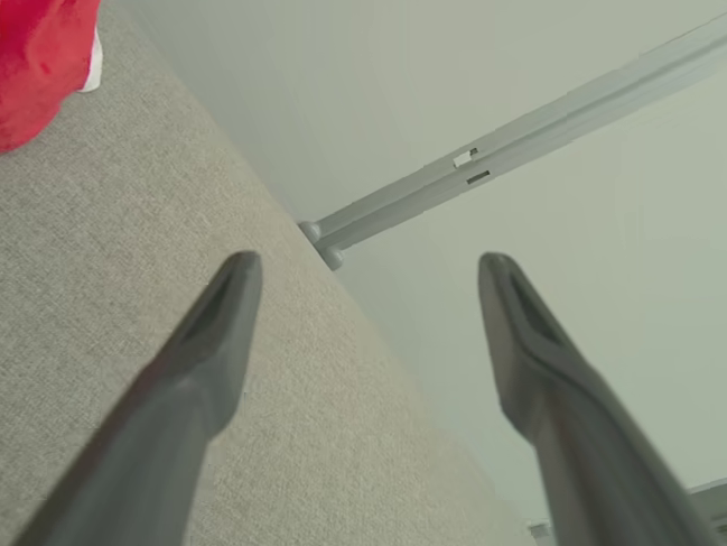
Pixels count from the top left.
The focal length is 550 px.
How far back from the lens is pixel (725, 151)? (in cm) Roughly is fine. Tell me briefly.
About 72 centimetres.

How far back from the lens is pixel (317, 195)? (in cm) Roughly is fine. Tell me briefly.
About 76 centimetres.

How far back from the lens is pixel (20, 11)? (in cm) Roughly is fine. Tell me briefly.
About 19 centimetres.

